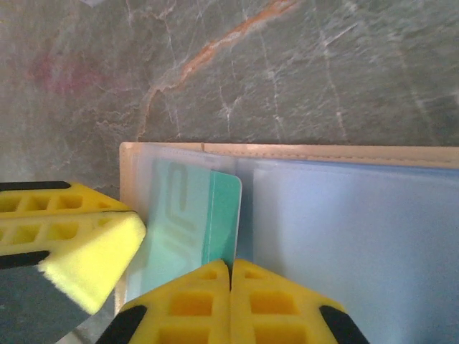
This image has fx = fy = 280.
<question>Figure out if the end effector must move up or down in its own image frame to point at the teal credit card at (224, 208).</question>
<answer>up</answer>
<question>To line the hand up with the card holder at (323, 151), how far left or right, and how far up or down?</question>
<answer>2.7 cm right, 4.1 cm up</answer>
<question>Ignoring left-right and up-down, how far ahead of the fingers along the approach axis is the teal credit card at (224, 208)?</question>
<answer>1.3 cm</answer>
